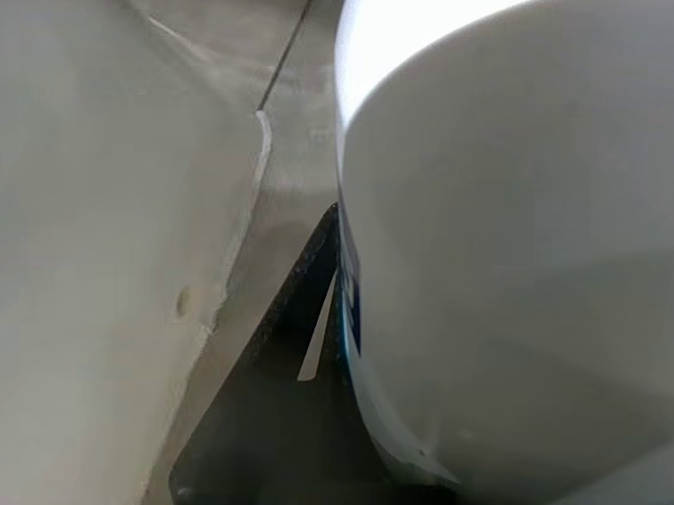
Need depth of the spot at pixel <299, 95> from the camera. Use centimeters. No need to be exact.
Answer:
It's 38 cm away.
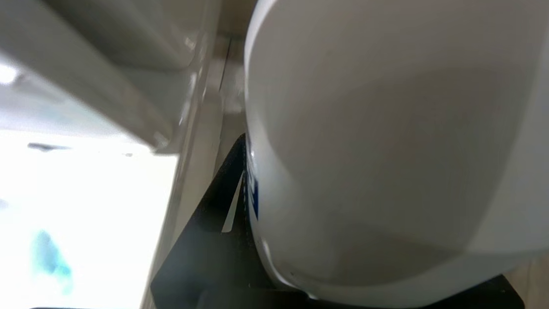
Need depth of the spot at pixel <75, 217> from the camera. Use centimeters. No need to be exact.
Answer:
It's 35 cm away.
